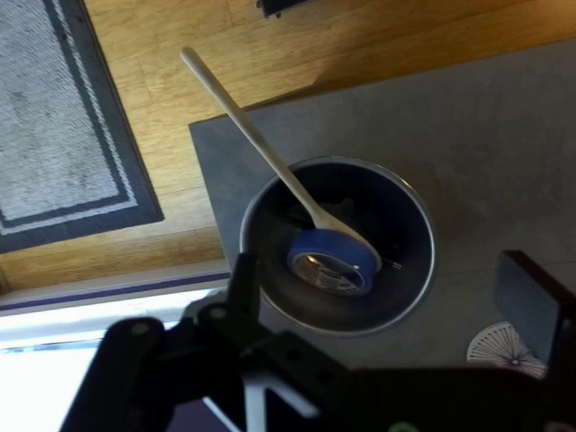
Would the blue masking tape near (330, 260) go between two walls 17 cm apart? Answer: Yes.
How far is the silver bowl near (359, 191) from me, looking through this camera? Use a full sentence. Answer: The silver bowl near (359, 191) lies at roughly 45.5 cm from the camera.
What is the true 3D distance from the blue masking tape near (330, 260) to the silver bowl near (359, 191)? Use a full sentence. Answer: distance from the blue masking tape near (330, 260) to the silver bowl near (359, 191) is roughly 7.8 cm
